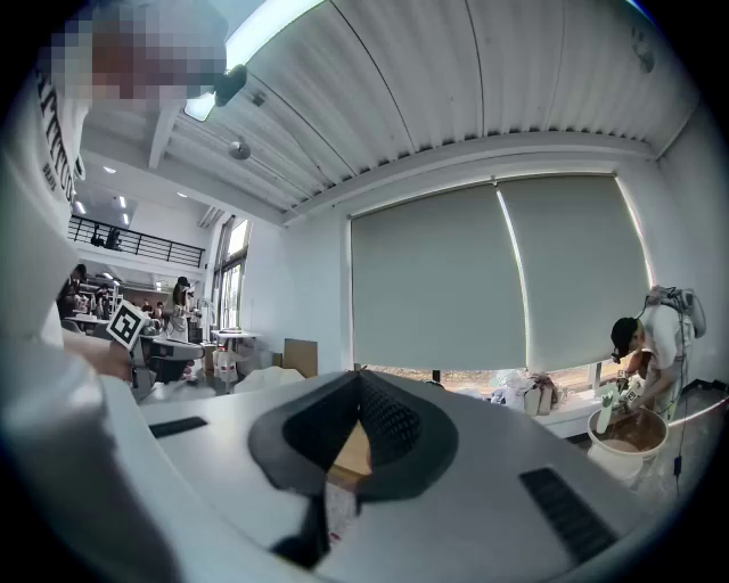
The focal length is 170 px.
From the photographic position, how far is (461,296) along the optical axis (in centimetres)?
143.2

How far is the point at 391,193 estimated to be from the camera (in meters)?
1.72

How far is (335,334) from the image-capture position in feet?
5.91

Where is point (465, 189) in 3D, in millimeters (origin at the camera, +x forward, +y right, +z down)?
(1482, 1048, -1026)

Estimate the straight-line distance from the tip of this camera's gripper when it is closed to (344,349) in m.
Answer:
1.80

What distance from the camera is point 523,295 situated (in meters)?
1.16

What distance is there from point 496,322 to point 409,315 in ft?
2.61

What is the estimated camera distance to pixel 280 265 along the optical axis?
2451 mm

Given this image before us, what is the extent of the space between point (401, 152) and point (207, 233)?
788.1 cm

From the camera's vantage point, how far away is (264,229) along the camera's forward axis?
9.462 ft

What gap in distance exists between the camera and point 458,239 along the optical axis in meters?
1.49

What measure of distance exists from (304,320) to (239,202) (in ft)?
5.89

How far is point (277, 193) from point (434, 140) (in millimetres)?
1984

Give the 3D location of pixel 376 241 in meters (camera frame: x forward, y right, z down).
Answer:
(1.931, 0.147, -0.540)

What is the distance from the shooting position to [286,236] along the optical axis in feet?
8.17

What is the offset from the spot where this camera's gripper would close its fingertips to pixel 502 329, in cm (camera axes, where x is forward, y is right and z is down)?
(111.7, 120.2, 29.7)

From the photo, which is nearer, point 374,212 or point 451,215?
point 451,215

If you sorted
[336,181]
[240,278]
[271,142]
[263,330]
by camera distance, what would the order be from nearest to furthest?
1. [271,142]
2. [336,181]
3. [263,330]
4. [240,278]

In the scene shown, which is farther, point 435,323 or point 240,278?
point 240,278

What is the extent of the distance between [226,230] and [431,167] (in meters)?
6.85

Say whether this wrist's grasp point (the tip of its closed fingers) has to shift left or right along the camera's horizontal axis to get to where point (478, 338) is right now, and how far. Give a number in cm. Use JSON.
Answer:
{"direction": "right", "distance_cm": 101.7}

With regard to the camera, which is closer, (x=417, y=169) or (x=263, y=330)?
(x=417, y=169)

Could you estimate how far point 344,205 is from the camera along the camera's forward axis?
1.99 metres

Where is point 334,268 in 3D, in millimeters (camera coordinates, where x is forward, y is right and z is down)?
(1921, -331, -236)

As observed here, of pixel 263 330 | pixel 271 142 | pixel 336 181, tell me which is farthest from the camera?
pixel 263 330

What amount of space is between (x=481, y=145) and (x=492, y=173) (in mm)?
298

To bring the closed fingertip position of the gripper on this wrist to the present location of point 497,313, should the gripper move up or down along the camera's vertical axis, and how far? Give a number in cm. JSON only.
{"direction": "down", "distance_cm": 16.1}
